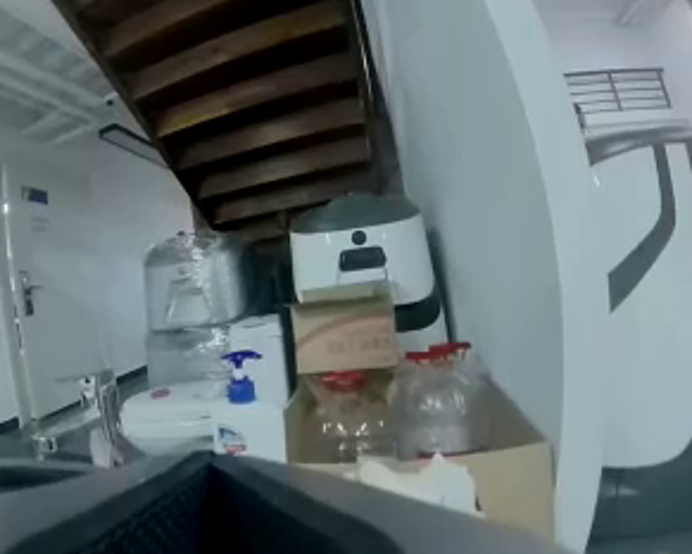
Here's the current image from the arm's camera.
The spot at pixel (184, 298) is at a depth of 140 cm.
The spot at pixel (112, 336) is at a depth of 268 cm.
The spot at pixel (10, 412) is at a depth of 157 cm.
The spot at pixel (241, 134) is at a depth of 195 cm.
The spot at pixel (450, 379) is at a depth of 96 cm.
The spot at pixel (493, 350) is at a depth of 97 cm.
